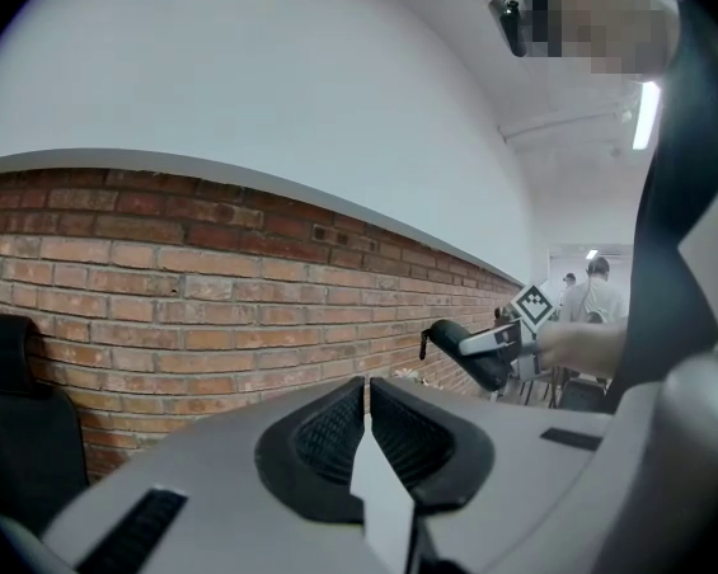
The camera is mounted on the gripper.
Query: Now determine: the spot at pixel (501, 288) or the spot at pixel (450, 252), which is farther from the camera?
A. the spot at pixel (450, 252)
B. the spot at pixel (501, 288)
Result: B.
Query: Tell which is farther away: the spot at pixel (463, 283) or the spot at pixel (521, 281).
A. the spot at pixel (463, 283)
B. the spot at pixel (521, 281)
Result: B.
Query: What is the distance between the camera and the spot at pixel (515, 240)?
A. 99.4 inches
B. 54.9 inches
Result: B.
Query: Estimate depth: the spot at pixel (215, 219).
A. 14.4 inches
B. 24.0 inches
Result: A.
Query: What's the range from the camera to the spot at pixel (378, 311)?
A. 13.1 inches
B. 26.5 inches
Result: B.
